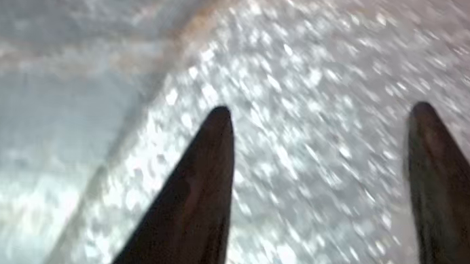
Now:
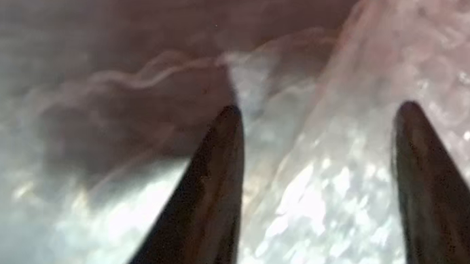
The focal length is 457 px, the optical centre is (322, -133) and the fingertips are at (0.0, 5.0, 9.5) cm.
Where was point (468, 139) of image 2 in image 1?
out of view
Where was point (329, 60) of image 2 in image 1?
out of view
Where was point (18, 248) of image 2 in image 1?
[46, 25]
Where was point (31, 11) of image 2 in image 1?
out of view
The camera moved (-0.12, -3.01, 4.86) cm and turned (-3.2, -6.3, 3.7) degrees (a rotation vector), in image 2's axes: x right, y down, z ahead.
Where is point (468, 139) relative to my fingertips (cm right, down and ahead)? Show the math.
Match in image 1: out of view, so can't triangulate
Depth ≈ 11.7 cm
Right of the camera ≈ 3.8 cm
Down from the camera ≈ 6.5 cm
Offset = (right, down, depth) − fingertips = (3.8, 6.5, 11.7) − (0.0, 5.0, 9.5) = (3.8, 1.5, 2.2) cm
Between the fingers? no
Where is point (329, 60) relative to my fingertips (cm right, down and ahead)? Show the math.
Match in image 1: out of view, so can't triangulate
Depth ≈ 10.4 cm
Right of the camera ≈ 0.2 cm
Down from the camera ≈ 4.1 cm
Offset = (right, down, depth) − fingertips = (0.2, 4.1, 10.4) − (0.0, 5.0, 9.5) = (0.2, -0.9, 0.9) cm
Between the fingers? maybe
